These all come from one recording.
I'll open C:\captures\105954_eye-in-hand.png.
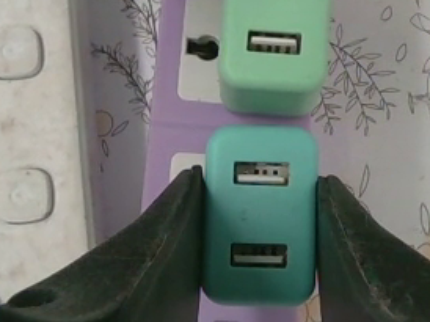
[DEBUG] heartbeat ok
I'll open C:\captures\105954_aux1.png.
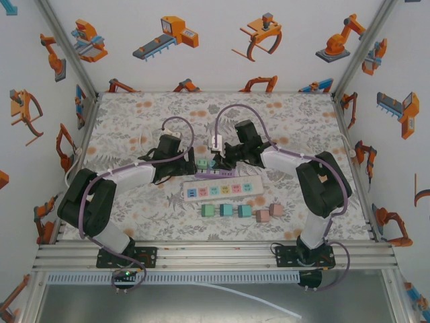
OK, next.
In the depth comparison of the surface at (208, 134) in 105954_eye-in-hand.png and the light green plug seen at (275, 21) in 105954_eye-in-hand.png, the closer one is the light green plug seen at (275, 21) in 105954_eye-in-hand.png.
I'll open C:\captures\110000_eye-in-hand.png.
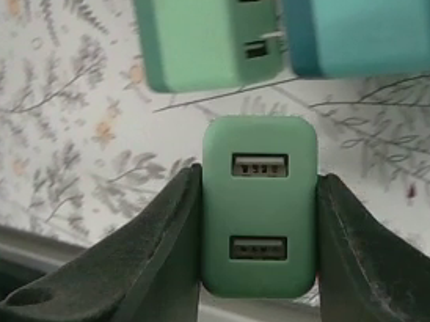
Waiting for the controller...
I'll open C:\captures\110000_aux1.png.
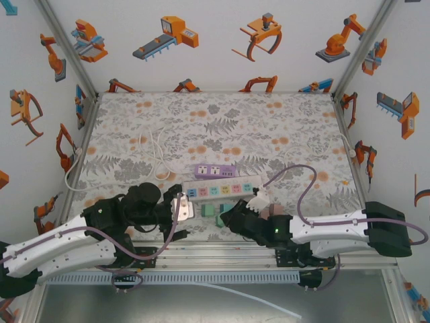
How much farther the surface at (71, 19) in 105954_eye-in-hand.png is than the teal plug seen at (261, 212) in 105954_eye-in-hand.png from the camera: 4.9 centimeters.
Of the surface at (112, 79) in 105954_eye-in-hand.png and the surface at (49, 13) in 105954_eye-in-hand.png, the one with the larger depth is the surface at (112, 79) in 105954_eye-in-hand.png.
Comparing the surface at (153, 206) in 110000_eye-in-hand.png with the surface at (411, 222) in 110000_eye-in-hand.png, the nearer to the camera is the surface at (153, 206) in 110000_eye-in-hand.png.
